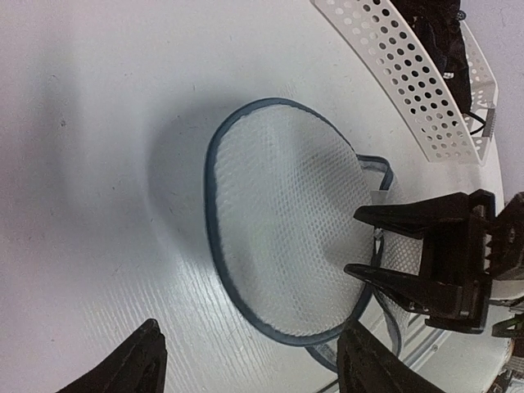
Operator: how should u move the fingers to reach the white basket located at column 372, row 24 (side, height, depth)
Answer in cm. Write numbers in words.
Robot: right by thirteen centimetres; up by fourteen centimetres; forward by twenty-three centimetres
